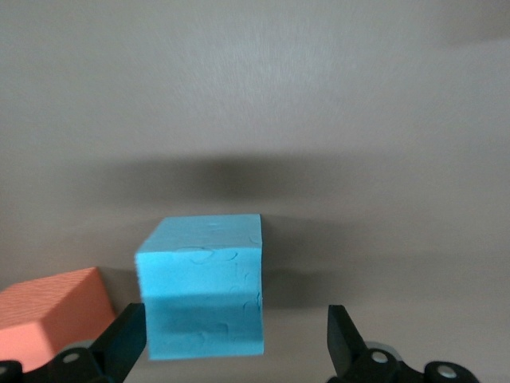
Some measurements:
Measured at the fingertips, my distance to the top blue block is 0.047 m.
